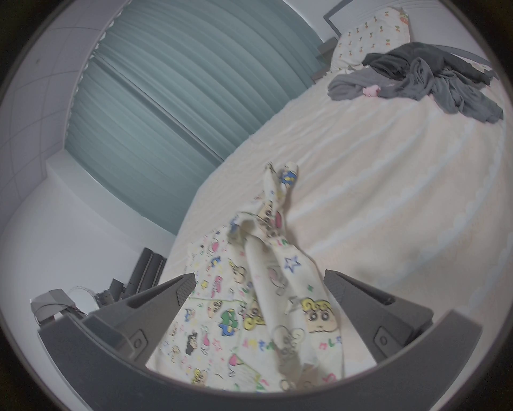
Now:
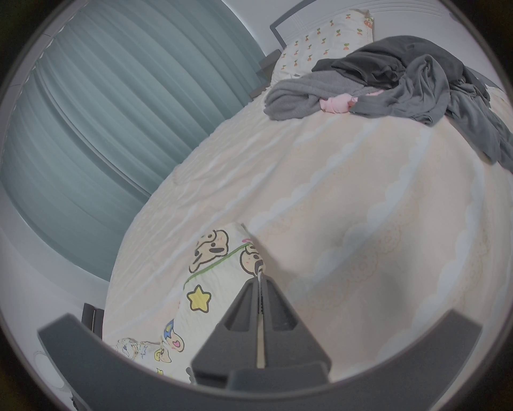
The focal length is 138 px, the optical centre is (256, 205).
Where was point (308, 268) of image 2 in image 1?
[345, 148]
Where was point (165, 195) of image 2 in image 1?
[247, 152]
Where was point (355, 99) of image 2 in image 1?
[379, 88]
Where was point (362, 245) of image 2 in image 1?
[366, 140]
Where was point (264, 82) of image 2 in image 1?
[324, 66]
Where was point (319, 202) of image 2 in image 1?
[352, 132]
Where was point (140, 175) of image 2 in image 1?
[215, 143]
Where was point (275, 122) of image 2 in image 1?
[335, 101]
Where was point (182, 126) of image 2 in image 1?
[253, 103]
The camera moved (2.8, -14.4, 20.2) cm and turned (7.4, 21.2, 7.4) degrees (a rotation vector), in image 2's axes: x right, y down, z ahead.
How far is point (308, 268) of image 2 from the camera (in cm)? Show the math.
In image 1: (345, 148)
Lens distortion: too large to triangulate
Estimated depth ≈ 9.7 cm
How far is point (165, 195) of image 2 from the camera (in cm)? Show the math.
In image 1: (247, 152)
Lens distortion: too large to triangulate
Estimated depth ≈ 53.9 cm
